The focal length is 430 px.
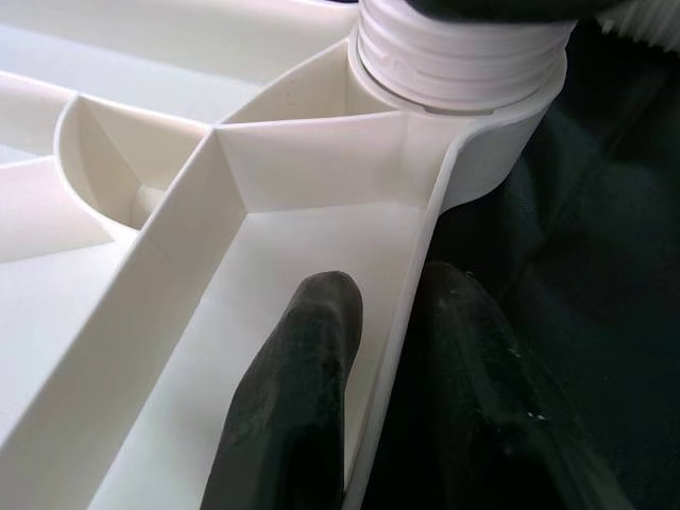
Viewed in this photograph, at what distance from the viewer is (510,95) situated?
101 millimetres

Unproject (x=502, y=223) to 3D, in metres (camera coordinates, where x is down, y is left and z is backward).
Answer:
(-0.010, -0.048, -0.130)

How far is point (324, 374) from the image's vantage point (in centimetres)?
6.1

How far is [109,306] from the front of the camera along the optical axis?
3.70 inches

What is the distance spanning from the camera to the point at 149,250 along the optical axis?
103 mm

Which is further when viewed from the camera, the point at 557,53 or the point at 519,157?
the point at 519,157

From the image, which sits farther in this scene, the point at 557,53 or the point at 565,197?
the point at 565,197

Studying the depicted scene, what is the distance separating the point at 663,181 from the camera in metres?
0.141

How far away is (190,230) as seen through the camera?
0.387 feet

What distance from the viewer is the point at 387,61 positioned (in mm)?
105

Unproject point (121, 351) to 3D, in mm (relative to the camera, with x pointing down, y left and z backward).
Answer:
(21, 51, -100)

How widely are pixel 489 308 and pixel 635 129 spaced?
0.125 m

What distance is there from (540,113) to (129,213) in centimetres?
12.5

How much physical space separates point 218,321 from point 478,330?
0.257 feet

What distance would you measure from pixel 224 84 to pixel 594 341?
0.515 ft

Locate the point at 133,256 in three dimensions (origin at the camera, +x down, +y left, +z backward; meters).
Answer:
(0.000, 0.048, -0.099)

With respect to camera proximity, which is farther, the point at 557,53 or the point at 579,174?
the point at 579,174

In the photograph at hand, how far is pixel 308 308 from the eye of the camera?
0.074m

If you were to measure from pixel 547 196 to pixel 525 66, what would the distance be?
0.052 meters

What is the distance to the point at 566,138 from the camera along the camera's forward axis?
14.9cm

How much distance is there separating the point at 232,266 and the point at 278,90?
0.180 feet
